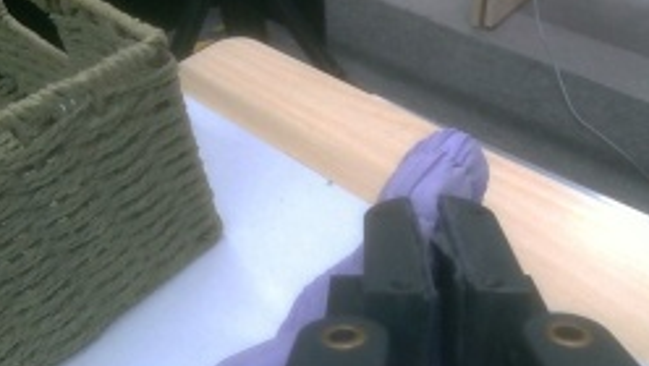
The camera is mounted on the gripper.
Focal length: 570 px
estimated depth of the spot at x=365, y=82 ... 1520 millimeters.
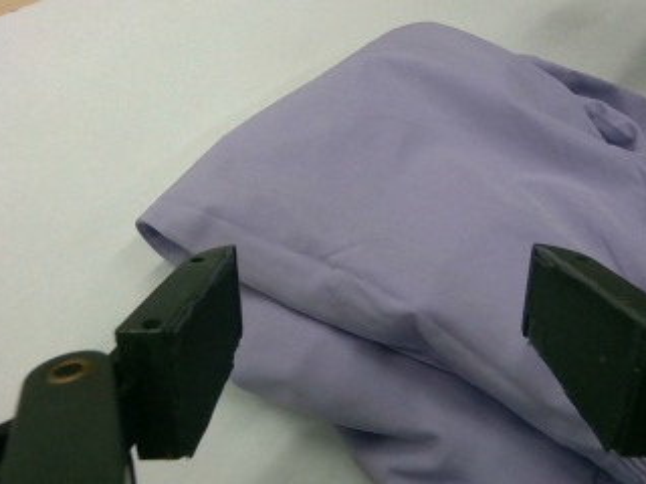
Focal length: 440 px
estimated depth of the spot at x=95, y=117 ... 246 millimeters.
